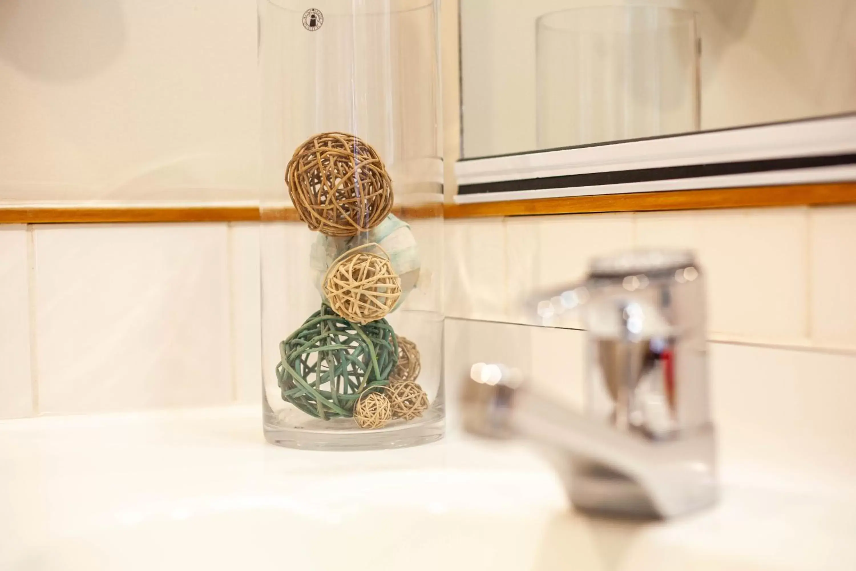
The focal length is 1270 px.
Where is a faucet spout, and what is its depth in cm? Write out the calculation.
Pixel: (595, 450)
Endpoints: (463, 394), (715, 500)
Apparent size = √((715 − 463)² + (500 − 394)²) = 273 px
Actual size ≈ 14.8 cm
Depth = focal length × actual size / apparent size = 1270 × 14.8 / 273 = 68.8 cm
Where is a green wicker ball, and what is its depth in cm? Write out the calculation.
Pixel: (335, 363)
Endpoints: (280, 388), (395, 335)
Apparent size = √((395 − 280)² + (388 − 335)²) = 127 px
Actual size ≈ 8.6 cm
Depth = focal length × actual size / apparent size = 1270 × 8.6 / 127 = 86.0 cm
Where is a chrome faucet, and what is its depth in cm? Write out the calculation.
Pixel: (623, 392)
Endpoints: (603, 513), (639, 253)
Apparent size = √((639 − 603)² + (513 − 253)²) = 262 px
Actual size ≈ 14.3 cm
Depth = focal length × actual size / apparent size = 1270 × 14.3 / 262 = 69.3 cm
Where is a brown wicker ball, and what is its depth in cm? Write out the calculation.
Pixel: (339, 185)
Endpoints: (297, 147), (380, 222)
Apparent size = √((380 − 297)² + (222 − 147)²) = 112 px
Actual size ≈ 7.5 cm
Depth = focal length × actual size / apparent size = 1270 × 7.5 / 112 = 85.0 cm
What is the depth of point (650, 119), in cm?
89.2
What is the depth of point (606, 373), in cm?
70.8
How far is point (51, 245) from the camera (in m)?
0.981
